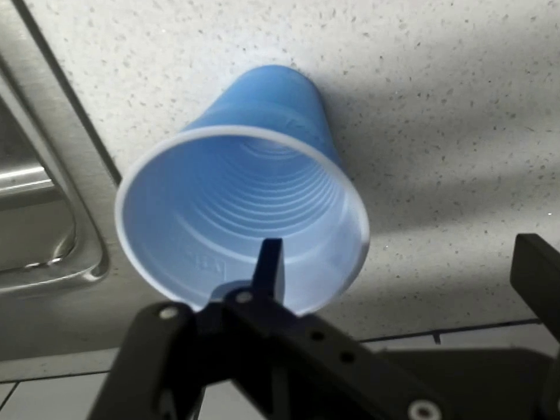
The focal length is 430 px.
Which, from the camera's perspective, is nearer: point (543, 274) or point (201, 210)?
point (543, 274)

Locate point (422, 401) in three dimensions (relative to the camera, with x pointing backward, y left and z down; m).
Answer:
(-0.069, -0.023, 0.032)

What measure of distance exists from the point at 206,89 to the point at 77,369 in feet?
1.07

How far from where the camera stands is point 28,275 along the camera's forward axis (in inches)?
14.34

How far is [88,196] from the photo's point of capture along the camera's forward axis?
1.004ft

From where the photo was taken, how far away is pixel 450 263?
0.31 metres

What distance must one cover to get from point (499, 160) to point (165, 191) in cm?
20.1

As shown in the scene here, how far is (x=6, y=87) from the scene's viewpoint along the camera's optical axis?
0.27 metres

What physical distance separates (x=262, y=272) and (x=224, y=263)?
77 millimetres

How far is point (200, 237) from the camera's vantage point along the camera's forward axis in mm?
204

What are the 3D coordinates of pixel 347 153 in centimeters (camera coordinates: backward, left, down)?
(-26.6, -4.3, -3.6)

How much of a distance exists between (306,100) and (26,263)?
293 millimetres

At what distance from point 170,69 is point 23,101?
0.10m

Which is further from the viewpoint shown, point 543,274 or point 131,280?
point 131,280

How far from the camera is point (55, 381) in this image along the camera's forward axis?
1.450ft

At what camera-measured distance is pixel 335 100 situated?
0.810 feet

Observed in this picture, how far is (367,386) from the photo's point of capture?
2.91 inches

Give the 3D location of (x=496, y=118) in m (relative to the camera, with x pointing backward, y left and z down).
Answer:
(-0.241, -0.128, -0.055)

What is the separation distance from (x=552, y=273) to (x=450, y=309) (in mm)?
227

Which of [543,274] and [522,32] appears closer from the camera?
[543,274]

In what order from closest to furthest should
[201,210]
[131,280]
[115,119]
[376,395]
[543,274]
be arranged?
[376,395] → [543,274] → [201,210] → [115,119] → [131,280]

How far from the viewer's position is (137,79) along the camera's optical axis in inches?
9.98

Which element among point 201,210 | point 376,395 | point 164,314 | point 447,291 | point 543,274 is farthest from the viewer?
point 447,291
